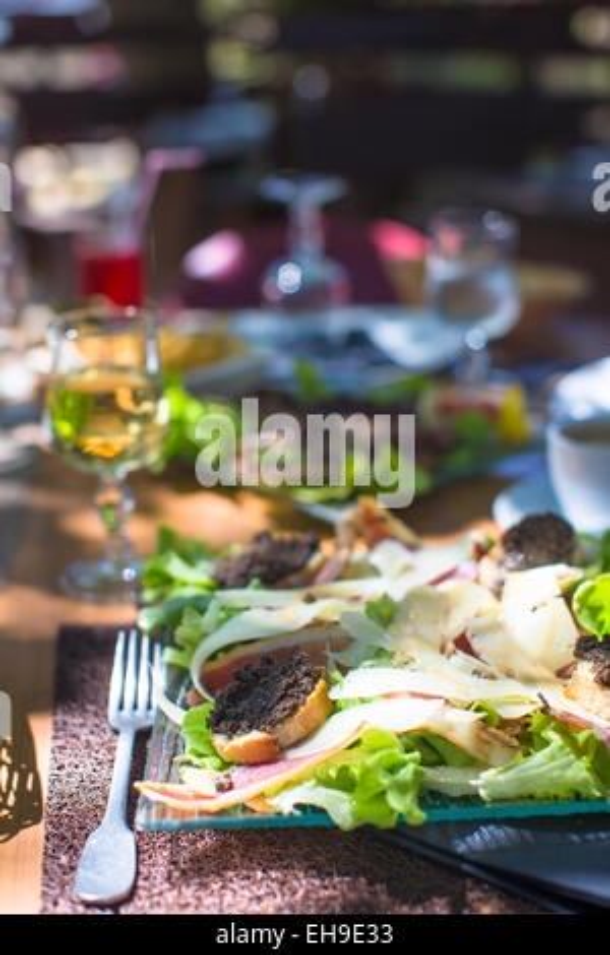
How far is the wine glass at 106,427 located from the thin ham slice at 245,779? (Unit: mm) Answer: 393 millimetres
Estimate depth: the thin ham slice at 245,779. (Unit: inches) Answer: 35.5 inches
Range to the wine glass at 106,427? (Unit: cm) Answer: 123.8 centimetres
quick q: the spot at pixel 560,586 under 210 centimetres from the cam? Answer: yes
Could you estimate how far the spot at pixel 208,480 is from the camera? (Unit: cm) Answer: 140.2 centimetres
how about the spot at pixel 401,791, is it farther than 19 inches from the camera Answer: yes
